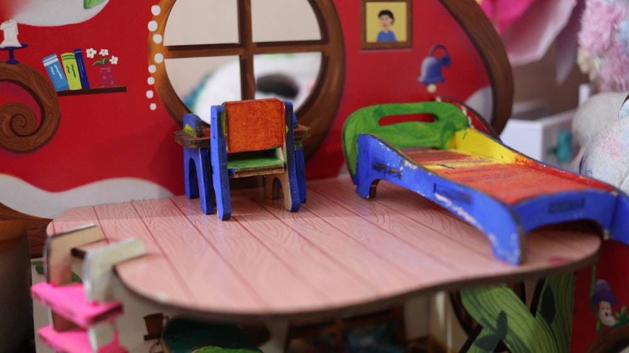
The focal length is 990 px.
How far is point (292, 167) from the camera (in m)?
0.591
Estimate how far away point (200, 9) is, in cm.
62.8
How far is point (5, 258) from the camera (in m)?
0.606
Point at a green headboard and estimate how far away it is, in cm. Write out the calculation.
Position in the image: (404, 129)
Edge pixels: (342, 135), (467, 117)
Apparent span = √((467 − 342)² + (135 − 117)²) = 126 px
Physical span ≈ 8.3 cm
Distance = focal length × physical span / apparent span = 990 × 8.3 / 126 = 65.2 cm
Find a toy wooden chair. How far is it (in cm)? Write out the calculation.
Position in the image: (253, 149)
Edge pixels: (246, 101), (269, 197)
Apparent span = √((269 − 246)² + (197 − 101)²) = 99 px
Physical span ≈ 5.8 cm
Distance = focal length × physical span / apparent span = 990 × 5.8 / 99 = 58.0 cm
